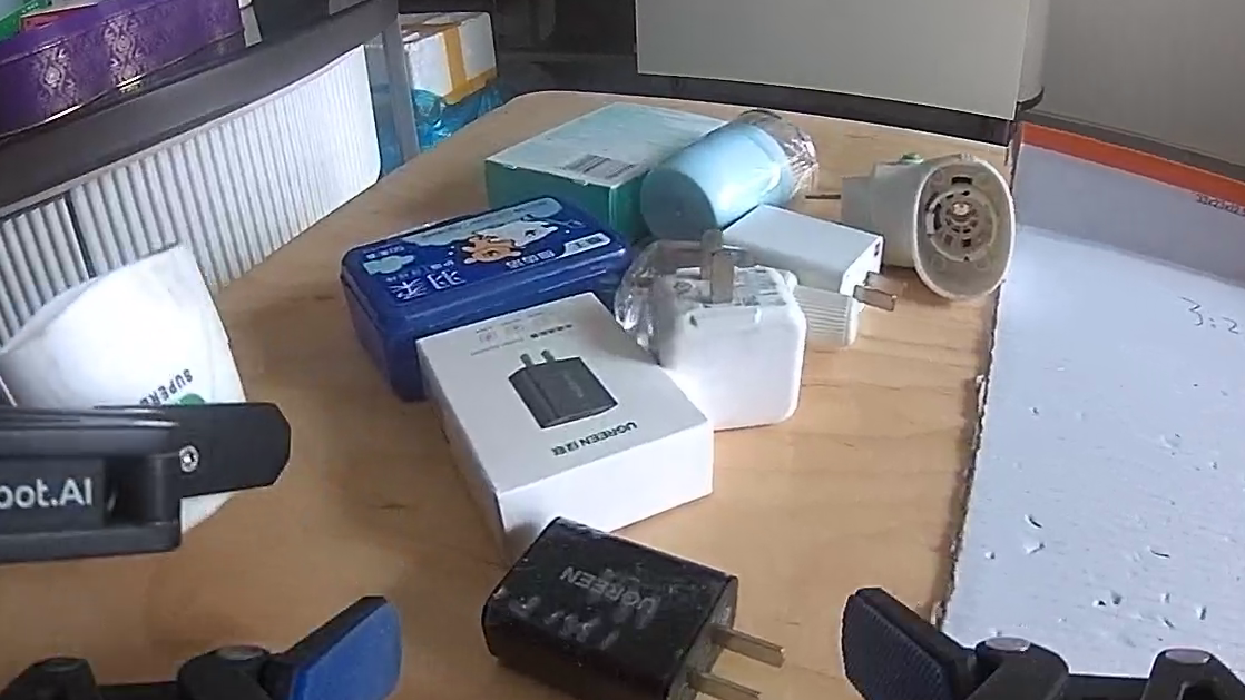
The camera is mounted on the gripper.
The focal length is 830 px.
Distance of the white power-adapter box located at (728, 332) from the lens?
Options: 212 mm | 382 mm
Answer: 212 mm
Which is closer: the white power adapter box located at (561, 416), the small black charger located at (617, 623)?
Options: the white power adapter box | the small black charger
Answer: the small black charger
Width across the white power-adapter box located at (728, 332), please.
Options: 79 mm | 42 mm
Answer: 42 mm
